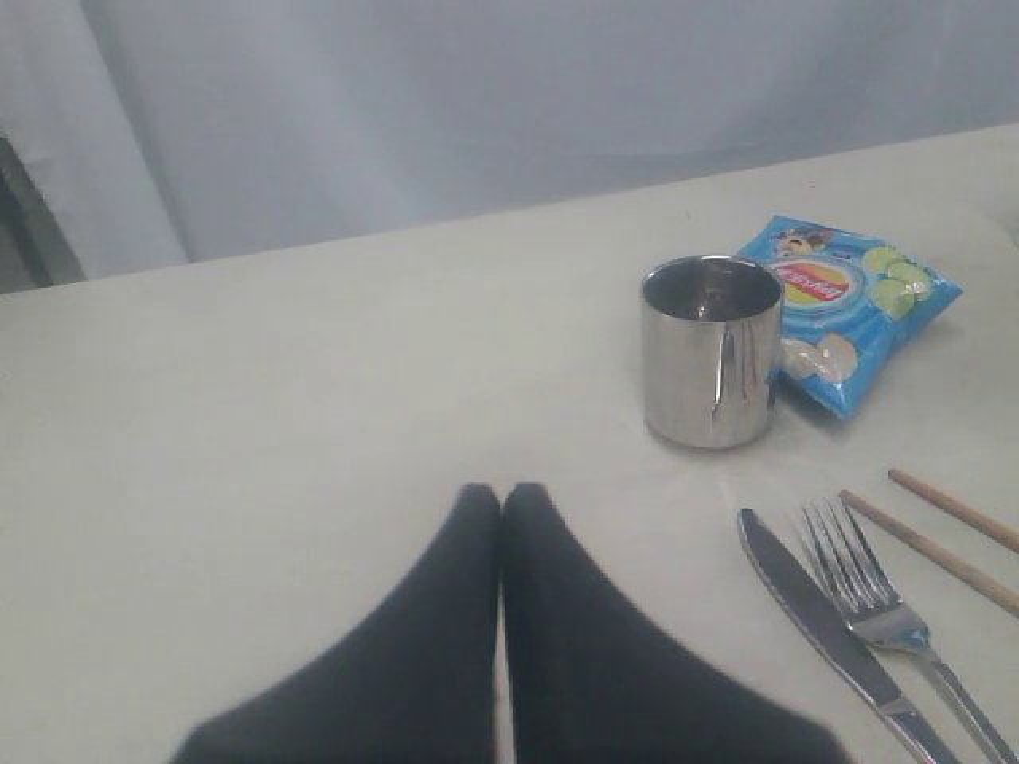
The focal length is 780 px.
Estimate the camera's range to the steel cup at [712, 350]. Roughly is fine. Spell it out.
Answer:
three hundred forty-two millimetres
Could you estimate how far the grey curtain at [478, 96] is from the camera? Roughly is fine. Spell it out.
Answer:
eight hundred eighty-seven millimetres
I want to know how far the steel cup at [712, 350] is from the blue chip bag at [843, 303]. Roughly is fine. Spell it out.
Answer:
one hundred six millimetres
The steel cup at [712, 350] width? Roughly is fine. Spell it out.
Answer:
sixty millimetres
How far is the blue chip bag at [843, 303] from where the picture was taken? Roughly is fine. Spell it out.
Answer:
four hundred four millimetres
